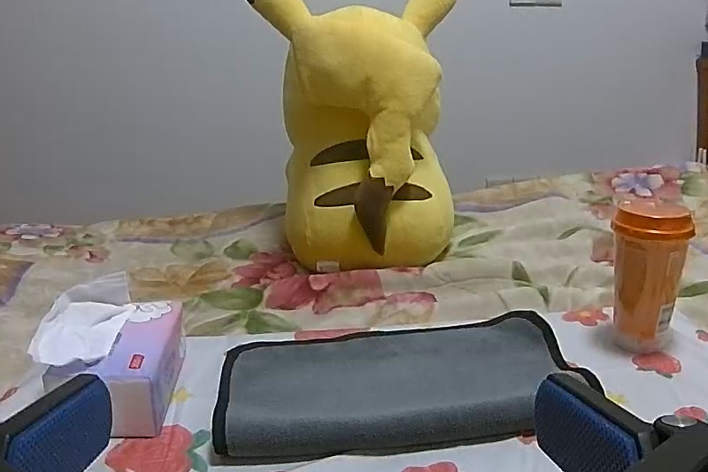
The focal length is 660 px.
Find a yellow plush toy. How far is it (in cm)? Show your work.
Position in the image: (367, 192)
Opposite edges: (351, 6), (358, 267)
Size in the image = sqrt((358 - 351)^2 + (267 - 6)^2) = 261 px
Actual size ≈ 35.8 cm
Depth = focal length * actual size / size in the image = 660 * 35.8 / 261 = 90.5 cm
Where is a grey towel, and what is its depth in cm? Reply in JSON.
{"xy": [442, 383], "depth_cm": 53.4}
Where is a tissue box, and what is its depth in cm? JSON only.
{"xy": [142, 367], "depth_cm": 49.0}
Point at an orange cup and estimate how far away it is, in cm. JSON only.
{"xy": [653, 232], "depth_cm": 54.3}
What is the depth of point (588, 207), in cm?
108.1
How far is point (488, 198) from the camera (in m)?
1.156
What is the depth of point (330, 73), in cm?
82.4
